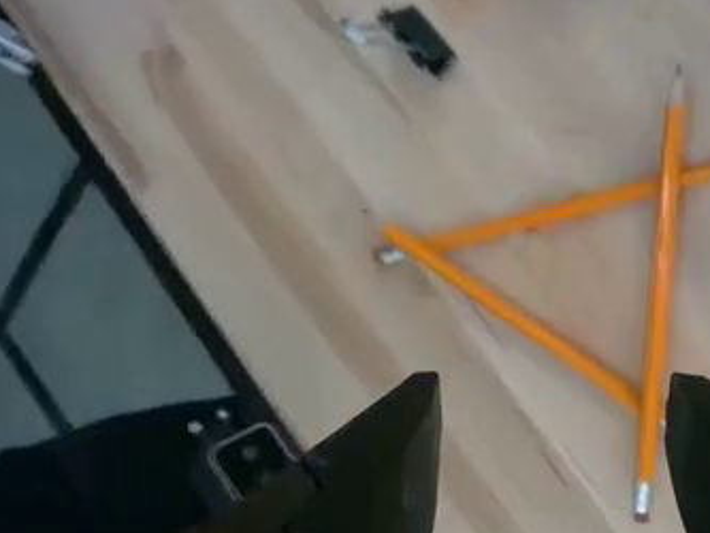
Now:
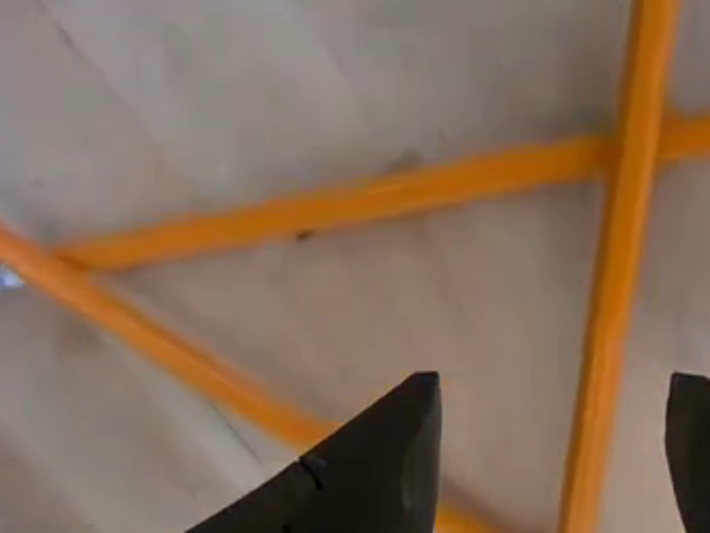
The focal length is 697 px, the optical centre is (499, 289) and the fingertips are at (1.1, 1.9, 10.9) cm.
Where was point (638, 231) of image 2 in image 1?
[672, 220]
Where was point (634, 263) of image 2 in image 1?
[671, 235]
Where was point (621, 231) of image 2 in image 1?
[664, 220]
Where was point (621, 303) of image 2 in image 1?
[666, 255]
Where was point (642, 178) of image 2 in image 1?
[672, 195]
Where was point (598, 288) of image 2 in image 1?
[656, 249]
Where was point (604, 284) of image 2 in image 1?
[658, 246]
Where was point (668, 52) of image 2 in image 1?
[679, 144]
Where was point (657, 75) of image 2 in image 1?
[675, 154]
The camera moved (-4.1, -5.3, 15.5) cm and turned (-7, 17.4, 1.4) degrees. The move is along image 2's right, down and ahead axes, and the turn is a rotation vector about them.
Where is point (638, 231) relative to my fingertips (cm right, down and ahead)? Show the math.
Same point in image 1: (672, 220)
Lens distortion: small
With the camera's turn undone = (672, 220) rotated by (7, -17.4, -1.4) degrees = (455, 133)
Parallax in x = 455 - 638 = -183 px
Pixels from centre = 455 - 499 = -44 px
Depth = (focal length * move right - pixels from centre * move ahead) / parallax = (697 * (-4.1) - (-44) * 15.5) / (-183) = (-2857.7 - (-682)) / (-183) = -2175.7 / (-183) = 11.9 cm
Right of the camera = (x - centre x) * depth / focal length = (638 - 499) * 11.9 / 697 = 2.4 cm
Down from the camera = (y - centre y) * depth / focal length = (231 - 289) * 11.9 / 697 = -1.0 cm
Offset = (right, down, depth) - fingertips = (2.4, -1.0, 11.9) - (1.1, 1.9, 10.9) = (1.3, -2.9, 1.0) cm
Between the fingers? no
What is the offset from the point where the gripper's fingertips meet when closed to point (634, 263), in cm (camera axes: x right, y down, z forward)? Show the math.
Same point in image 1: (671, 235)
Lens distortion: small
With the camera's turn undone = (671, 235) rotated by (7, -17.4, -1.4) degrees = (454, 149)
Parallax in x = 454 - 634 = -180 px
Pixels from centre = 454 - 499 = -45 px
Depth = (focal length * move right - pixels from centre * move ahead) / parallax = (697 * (-4.1) - (-45) * 15.5) / (-180) = (-2857.7 - (-697.5)) / (-180) = -2160.2 / (-180) = 12.0 cm
Right of the camera = (x - centre x) * depth / focal length = (634 - 499) * 12.0 / 697 = 2.3 cm
Down from the camera = (y - centre y) * depth / focal length = (263 - 289) * 12.0 / 697 = -0.4 cm
Offset = (right, down, depth) - fingertips = (2.3, -0.4, 12.0) - (1.1, 1.9, 10.9) = (1.2, -2.3, 1.1) cm
Between the fingers? no
